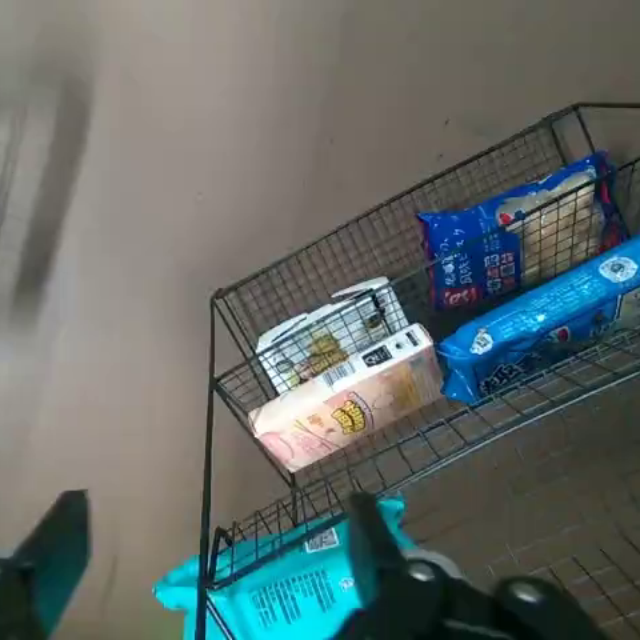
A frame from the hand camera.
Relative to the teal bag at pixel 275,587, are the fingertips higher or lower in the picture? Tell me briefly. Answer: The fingertips are higher in the picture.
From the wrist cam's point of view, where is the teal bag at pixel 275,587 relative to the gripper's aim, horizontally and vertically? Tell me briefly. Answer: Roughly 2 cm right and 7 cm down.
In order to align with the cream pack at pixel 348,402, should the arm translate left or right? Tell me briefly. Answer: Right, I think.
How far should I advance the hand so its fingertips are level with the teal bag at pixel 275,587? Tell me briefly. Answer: I'd say 6 cm.
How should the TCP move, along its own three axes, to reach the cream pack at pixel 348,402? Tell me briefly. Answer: Go 8 cm right, 4 cm down and 25 cm forward.
